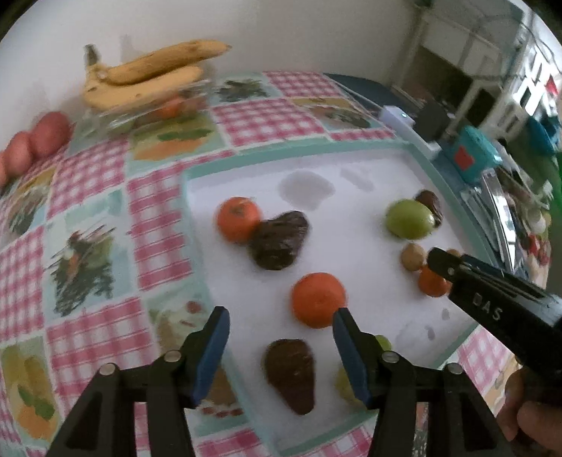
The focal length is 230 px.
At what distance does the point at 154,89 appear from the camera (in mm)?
214

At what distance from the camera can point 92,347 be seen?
0.401ft

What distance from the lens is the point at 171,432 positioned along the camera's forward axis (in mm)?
36

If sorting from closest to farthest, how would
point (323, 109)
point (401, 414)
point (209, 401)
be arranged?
point (401, 414) → point (209, 401) → point (323, 109)

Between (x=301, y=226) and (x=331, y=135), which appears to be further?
(x=331, y=135)

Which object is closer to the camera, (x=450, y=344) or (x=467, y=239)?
(x=450, y=344)

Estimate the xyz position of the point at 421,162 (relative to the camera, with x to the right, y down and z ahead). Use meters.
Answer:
(0.183, -0.090, 0.259)

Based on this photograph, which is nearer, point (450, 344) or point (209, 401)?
point (209, 401)

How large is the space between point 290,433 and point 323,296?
104 mm

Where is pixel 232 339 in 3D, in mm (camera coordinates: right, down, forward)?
(-34, 77, 147)

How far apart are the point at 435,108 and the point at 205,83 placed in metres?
0.317

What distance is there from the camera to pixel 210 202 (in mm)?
201

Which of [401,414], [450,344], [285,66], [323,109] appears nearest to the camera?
[401,414]

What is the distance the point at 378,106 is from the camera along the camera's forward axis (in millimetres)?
360

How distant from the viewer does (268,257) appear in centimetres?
15.6

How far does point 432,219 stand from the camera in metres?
0.190

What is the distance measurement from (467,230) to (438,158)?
0.582ft

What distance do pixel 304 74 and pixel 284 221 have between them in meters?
0.392

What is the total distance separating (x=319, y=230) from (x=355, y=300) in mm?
68

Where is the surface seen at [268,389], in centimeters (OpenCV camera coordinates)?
(-0.8, 10.9, 13.2)

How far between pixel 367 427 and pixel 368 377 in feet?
0.406

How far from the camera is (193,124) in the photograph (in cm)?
26.4

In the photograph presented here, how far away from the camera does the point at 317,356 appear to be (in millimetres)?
148
